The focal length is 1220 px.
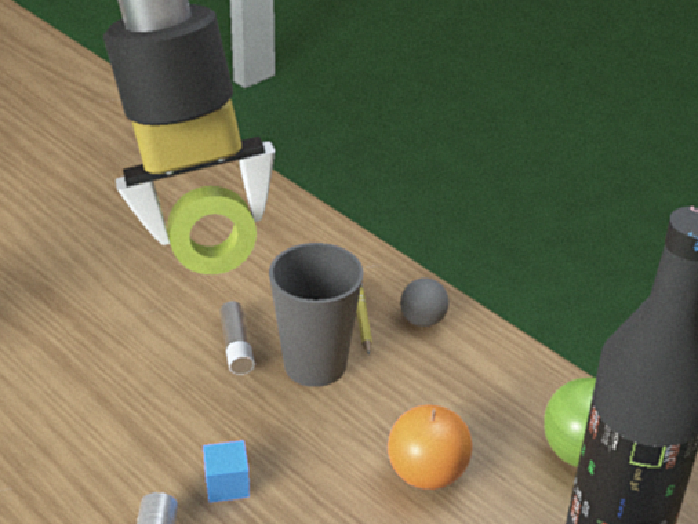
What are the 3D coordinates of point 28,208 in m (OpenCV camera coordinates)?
(-0.307, -0.051, 1.190)

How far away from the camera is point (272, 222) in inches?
46.53

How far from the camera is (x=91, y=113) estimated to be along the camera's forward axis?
4.339 ft

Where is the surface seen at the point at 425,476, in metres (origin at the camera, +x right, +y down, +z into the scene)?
(0.056, 0.158, 0.897)

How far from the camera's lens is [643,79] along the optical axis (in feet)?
9.183

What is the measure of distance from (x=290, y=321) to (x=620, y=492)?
298 mm

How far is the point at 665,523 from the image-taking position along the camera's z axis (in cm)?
82.1

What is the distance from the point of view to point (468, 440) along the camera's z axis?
909 mm

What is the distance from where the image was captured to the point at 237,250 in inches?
32.62

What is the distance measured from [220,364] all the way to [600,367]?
0.372 metres

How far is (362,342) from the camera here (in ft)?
3.430

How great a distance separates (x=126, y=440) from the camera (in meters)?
0.962

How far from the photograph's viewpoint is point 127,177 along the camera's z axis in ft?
2.598

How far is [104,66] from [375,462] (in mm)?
659

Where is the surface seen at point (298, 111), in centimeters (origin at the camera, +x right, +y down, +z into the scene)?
(-10.9, -32.8, 265.0)
